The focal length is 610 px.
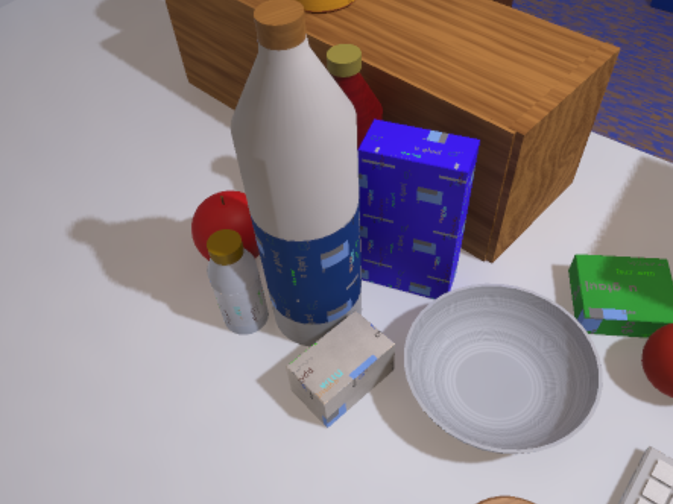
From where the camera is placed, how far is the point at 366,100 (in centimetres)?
55.8

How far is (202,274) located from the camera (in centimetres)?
64.4

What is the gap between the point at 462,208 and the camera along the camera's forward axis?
507mm

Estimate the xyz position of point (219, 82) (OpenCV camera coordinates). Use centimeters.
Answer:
(-15.3, -21.9, 80.4)

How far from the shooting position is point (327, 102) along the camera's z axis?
39.8 cm

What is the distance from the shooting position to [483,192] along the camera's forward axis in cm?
57.3

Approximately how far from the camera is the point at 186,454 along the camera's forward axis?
515 millimetres

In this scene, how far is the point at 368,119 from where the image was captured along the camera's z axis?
562mm

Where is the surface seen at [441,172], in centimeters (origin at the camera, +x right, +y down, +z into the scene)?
(8.1, -6.2, 48.0)

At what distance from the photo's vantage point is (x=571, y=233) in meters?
0.654

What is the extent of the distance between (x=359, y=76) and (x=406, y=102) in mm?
54

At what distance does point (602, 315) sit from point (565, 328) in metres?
0.043

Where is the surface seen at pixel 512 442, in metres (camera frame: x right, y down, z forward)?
(0.144, 0.156, 0.491)

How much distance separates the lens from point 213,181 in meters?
0.735
